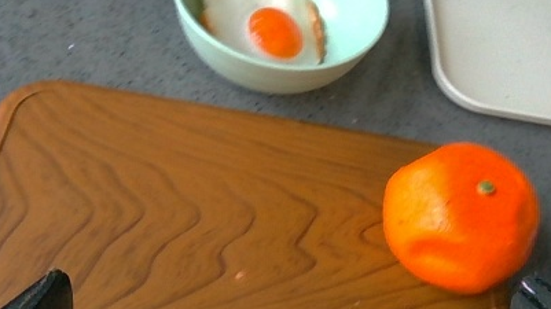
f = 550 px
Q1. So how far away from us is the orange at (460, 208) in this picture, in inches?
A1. 9.7 in.

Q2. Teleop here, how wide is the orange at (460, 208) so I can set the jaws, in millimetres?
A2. 72 mm.

